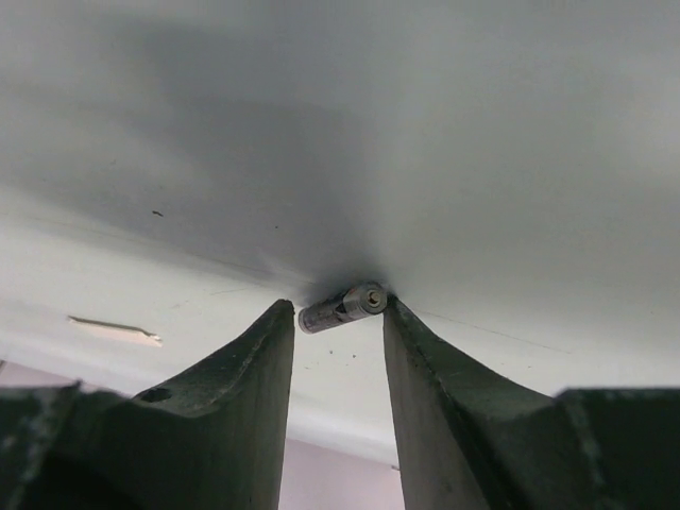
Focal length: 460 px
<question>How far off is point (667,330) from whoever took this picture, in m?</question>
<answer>0.120 m.</answer>
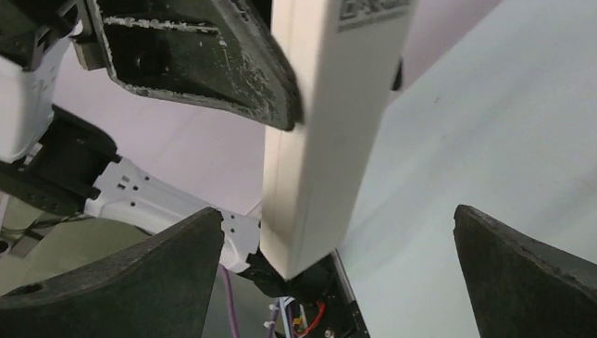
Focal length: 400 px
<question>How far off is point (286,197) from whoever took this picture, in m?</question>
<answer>0.140 m.</answer>
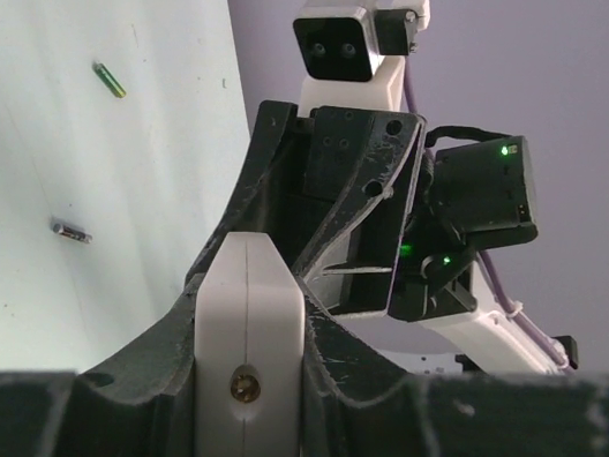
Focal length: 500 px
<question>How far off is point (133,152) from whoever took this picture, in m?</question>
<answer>0.563 m.</answer>
